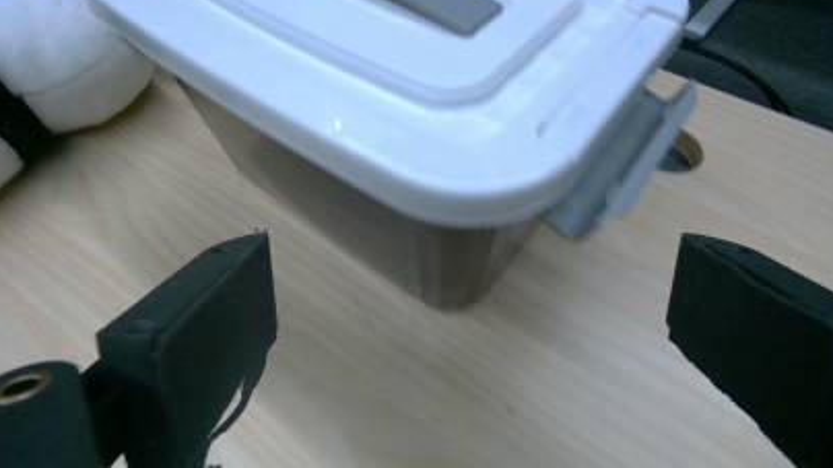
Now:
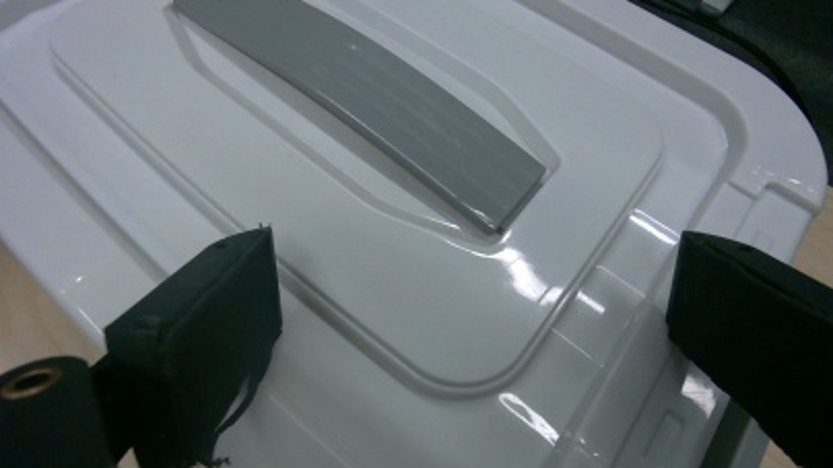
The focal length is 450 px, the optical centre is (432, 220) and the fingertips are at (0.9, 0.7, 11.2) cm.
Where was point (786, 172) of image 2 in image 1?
[660, 2]
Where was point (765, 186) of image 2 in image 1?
[647, 8]
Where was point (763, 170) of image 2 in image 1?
out of view
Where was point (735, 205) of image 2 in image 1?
[626, 19]
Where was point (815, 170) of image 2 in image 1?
[680, 1]
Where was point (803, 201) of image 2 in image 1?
[671, 14]
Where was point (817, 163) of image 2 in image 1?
out of view
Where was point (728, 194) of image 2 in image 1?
[623, 14]
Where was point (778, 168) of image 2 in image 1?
out of view
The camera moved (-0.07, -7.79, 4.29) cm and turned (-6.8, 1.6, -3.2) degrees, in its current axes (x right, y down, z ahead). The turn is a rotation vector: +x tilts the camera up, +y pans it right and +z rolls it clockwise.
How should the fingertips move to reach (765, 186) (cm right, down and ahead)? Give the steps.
In image 1: (647, 8)
Lens distortion: small
With the camera's turn undone = (647, 8) rotated by (6.8, -1.6, 3.2) degrees = (659, -45)
Parallax in y = -45 − 186 = -231 px
Pixels from centre = -45 − 220 = -265 px
Depth = (focal length × move down − pixels from centre × move ahead) / parallax = (450 × (-7.79) − (-265) × 4.29) / (-231) = (-3505.5 − (-1136.85)) / (-231) = -2368.65 / (-231) = 10.3 cm
Right of the camera = (x − centre x) × depth / focal length = (765 − 432) × 10.3 / 450 = 7.6 cm
Down from the camera = (y − centre y) × depth / focal length = (186 − 220) × 10.3 / 450 = -0.8 cm
From the fingertips = (right, down, depth) − fingertips = (7.6, -0.8, 10.3) − (0.9, 0.7, 11.2) = (6.7, -1.5, -0.9) cm
Is that point where the fingertips would close? no
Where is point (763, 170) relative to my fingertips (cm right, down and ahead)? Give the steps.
In image 1: out of view, so can't triangulate
Depth ≈ 10.9 cm
Right of the camera = (x − centre x) × depth / focal length = (763 − 432) × 10.9 / 450 = 8.0 cm
Down from the camera = (y − centre y) × depth / focal length = (170 − 220) × 10.9 / 450 = -1.2 cm
From the fingertips = (right, down, depth) − fingertips = (8.0, -1.2, 10.9) − (0.9, 0.7, 11.2) = (7.1, -1.9, -0.3) cm
Is that point where the fingertips would close? no
